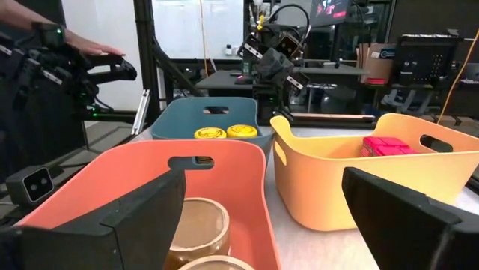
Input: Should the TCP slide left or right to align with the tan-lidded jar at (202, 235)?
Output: left
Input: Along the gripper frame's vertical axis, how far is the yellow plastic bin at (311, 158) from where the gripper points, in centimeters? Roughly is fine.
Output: 7 centimeters down
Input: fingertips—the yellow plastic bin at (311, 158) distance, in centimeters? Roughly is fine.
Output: approximately 18 centimeters
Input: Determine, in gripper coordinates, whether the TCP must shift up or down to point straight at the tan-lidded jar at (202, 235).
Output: down
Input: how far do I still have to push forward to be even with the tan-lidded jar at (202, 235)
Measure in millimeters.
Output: approximately 47 millimeters
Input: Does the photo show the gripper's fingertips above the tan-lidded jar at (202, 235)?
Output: yes
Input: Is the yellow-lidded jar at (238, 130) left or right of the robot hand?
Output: left
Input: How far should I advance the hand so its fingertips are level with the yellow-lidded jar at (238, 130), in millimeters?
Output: approximately 271 millimeters
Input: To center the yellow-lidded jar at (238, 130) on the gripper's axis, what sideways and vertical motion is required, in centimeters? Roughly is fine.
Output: 2 centimeters left, 7 centimeters down
